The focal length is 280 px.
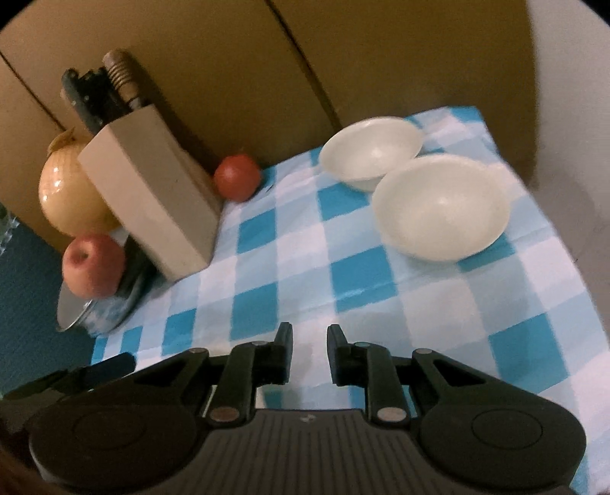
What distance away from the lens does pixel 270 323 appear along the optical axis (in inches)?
10.25

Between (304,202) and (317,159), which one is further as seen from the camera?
(317,159)

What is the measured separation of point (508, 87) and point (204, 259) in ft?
1.72

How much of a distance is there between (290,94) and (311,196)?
0.493ft

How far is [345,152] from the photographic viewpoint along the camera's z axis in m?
0.31

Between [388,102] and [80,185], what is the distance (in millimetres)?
427

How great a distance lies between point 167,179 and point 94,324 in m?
0.24

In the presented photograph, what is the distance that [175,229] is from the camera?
1.003 ft

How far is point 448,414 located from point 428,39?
0.41m

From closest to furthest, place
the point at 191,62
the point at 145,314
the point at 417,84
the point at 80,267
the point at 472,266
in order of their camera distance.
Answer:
the point at 472,266
the point at 80,267
the point at 191,62
the point at 417,84
the point at 145,314

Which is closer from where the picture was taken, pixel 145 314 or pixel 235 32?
pixel 235 32

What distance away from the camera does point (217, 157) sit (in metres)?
0.40

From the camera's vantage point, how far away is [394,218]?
0.24m

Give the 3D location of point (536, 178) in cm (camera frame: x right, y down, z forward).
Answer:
(48.6, -18.3, 43.4)

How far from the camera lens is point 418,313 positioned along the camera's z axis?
20.6cm

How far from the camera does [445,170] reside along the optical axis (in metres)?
0.23

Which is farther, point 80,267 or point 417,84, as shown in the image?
point 417,84

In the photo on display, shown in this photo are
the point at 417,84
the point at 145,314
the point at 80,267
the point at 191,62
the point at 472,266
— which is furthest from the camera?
the point at 145,314

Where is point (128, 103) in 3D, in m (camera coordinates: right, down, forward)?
(-0.229, -0.206, 0.266)

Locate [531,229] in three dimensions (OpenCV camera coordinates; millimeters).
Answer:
(200, -32, 193)

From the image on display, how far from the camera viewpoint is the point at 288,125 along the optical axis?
372 millimetres

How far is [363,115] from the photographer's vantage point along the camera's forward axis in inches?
14.09

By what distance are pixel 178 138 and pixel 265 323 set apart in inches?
12.00
